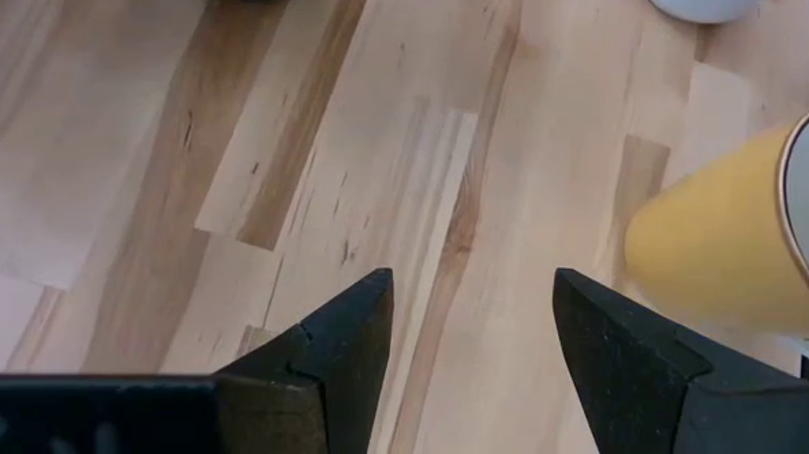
In the direction the gripper is pointing, how far off is the yellow ceramic mug?
(A) 0.06 meters (B) 0.01 meters (C) 0.03 meters (D) 0.02 meters
A
How far left/right must the TCP travel to sit in line with the yellow ceramic mug?
(A) right by 0.11 meters (B) left by 0.11 meters
A
